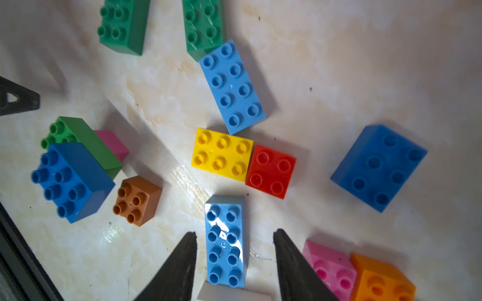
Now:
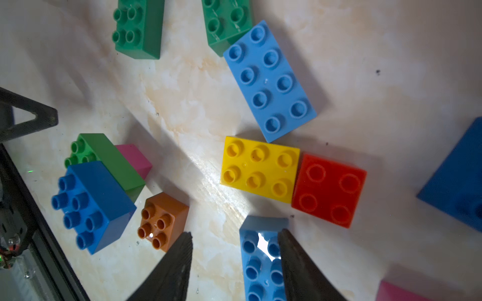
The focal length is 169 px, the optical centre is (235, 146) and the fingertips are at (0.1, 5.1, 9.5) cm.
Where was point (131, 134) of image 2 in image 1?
[108, 121]
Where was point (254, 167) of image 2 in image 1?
[218, 153]
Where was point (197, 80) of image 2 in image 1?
[176, 79]
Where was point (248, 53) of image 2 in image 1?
[218, 63]
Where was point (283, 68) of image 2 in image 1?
[244, 79]
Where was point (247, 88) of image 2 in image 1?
[216, 90]
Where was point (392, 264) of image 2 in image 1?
[313, 228]
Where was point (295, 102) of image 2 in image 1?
[251, 105]
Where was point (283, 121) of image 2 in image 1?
[242, 118]
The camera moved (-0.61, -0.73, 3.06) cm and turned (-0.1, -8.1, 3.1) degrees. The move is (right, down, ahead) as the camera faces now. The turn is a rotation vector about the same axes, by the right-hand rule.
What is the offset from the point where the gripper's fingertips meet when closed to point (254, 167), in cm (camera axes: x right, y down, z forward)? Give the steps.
In image 1: (218, 153)
Lens distortion: small
Without the rotation = (218, 153) rotated by (0.1, 8.1, -3.1) degrees = (242, 153)
Disparity in y = 153 − 167 = -14 px
Pixels from centre = 153 − 146 = 7 px
Depth = (focal length × move down − pixels from centre × move ahead) / disparity = (169 × (-0.73) − 7 × 3.06) / (-14) = (-123.37 − 21.42) / (-14) = -144.79 / (-14) = 10.3 cm
Right of the camera = (x − centre x) × depth / focal length = (254 − 235) × 10.3 / 169 = 1.2 cm
Down from the camera = (y − centre y) × depth / focal length = (167 − 146) × 10.3 / 169 = 1.3 cm
From the fingertips = (right, down, depth) − fingertips = (1.2, 1.3, 10.3) − (0.1, 5.1, 9.5) = (1.1, -3.8, 0.8) cm
Between the fingers? no
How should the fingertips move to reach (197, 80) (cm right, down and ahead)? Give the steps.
In image 1: (176, 79)
Lens distortion: small
Without the rotation = (176, 79) rotated by (0.1, 8.1, -3.1) degrees = (198, 84)
Disparity in y = 84 − 80 = 4 px, too small to triangulate
Depth by eye ≈ 14.4 cm
Right of the camera ≈ -3.2 cm
Down from the camera ≈ -5.3 cm
From the fingertips = (right, down, depth) − fingertips = (-3.2, -5.3, 14.4) − (0.1, 5.1, 9.5) = (-3.3, -10.4, 4.9) cm
Between the fingers? no
